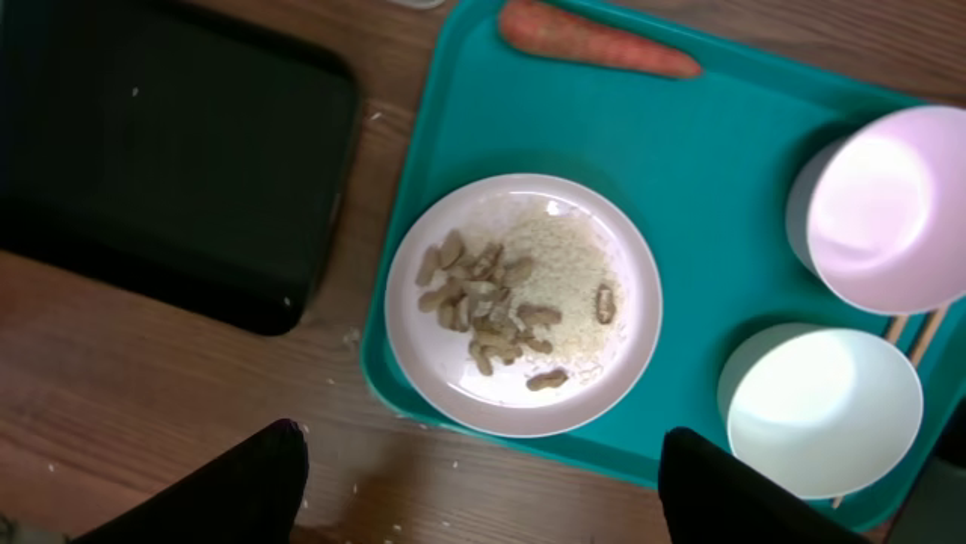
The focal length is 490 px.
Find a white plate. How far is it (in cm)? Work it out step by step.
Location: (491, 402)
Endpoints: (385, 305), (661, 305)
Size in pixels = 661 − 385 = 276 px
Actual size ≈ 18.7 cm
Distance from the camera = focal length × actual size ÷ size in pixels = 490 × 18.7 ÷ 276 = 33.2 cm
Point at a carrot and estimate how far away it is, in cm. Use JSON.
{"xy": [541, 29], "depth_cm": 28.5}
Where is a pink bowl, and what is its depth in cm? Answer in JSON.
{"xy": [877, 198], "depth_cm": 31.7}
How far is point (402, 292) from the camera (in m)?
0.343
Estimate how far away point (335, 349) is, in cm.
36.8
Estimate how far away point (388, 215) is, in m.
0.344
